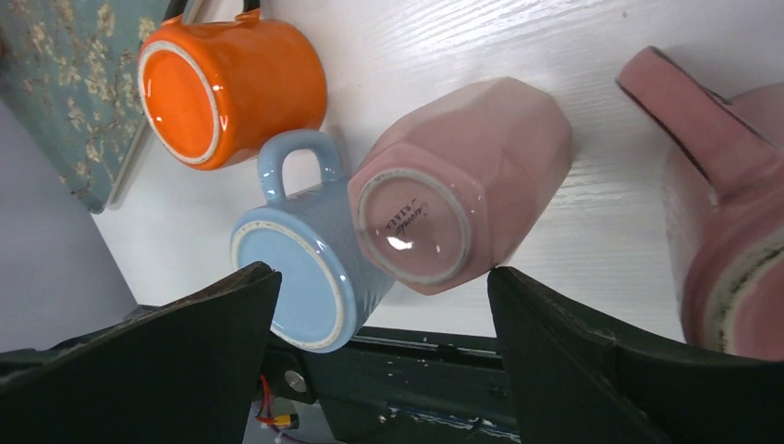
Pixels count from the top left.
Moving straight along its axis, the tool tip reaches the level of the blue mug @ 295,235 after fifty-six millimetres.
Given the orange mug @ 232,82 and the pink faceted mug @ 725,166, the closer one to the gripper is the pink faceted mug.
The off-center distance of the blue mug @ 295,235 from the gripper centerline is fifty-one millimetres left.
